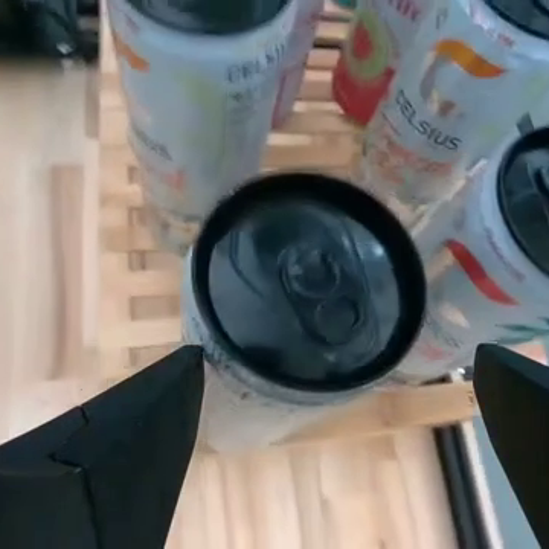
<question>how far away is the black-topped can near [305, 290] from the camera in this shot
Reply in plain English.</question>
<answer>The distance from the camera to the black-topped can near [305, 290] is 11 centimeters.</answer>
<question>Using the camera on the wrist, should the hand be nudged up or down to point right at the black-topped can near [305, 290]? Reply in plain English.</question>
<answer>For the fingers to point right at the black-topped can near [305, 290], the wrist-cam view says move up.</answer>
